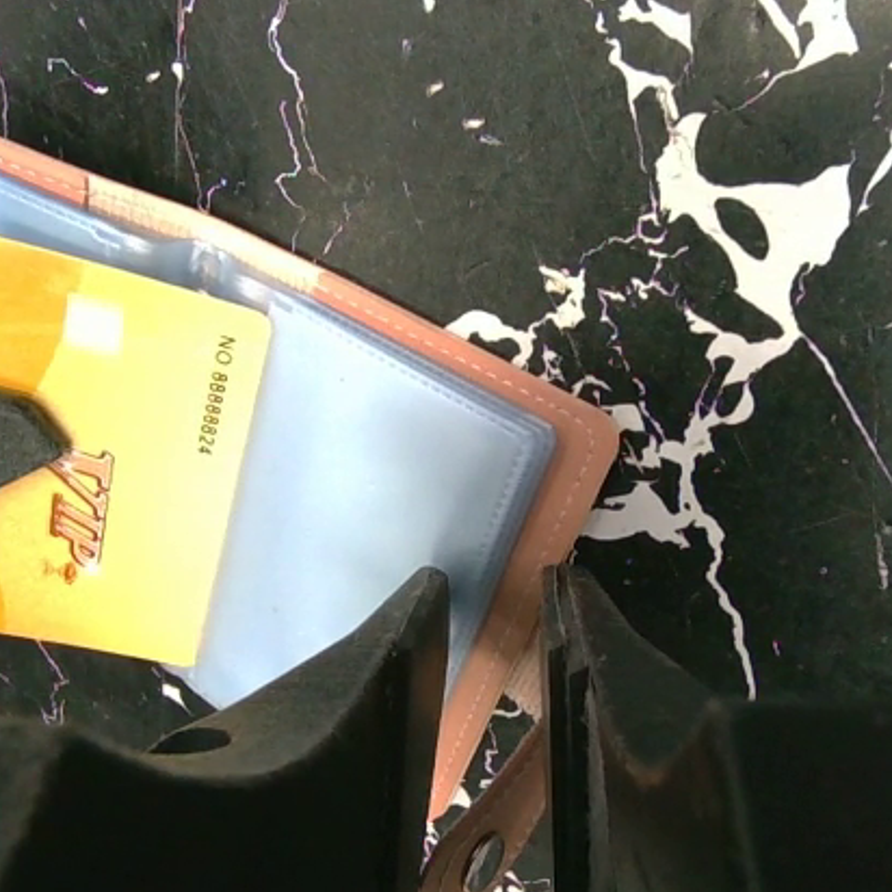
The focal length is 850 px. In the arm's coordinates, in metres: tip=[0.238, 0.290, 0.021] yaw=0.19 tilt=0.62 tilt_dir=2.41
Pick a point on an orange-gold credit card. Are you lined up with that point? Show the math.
Orange-gold credit card: at (87, 466)
Spot straight below the gripper: (494, 580)
Error right in the picture ≈ -0.074 m
Error up in the picture ≈ 0.015 m
Picture right, in the arm's axes = (cos(yaw), sin(yaw)) = (cos(0.19), sin(0.19)) = (0.982, 0.189)
Picture up, in the arm's axes = (-sin(yaw), cos(yaw)) = (-0.189, 0.982)
Move = error right × picture right + error up × picture up = -0.074 × (0.982, 0.189) + 0.015 × (-0.189, 0.982) = (-0.076, 0.001) m
New position = tip + move = (0.238, 0.290) + (-0.076, 0.001) = (0.162, 0.291) m
Distance to move = √((-0.076)² + 0.001²) = 0.076 m
Lined up (within 0.02 m)? 0.076 ≥ 0.02, so no
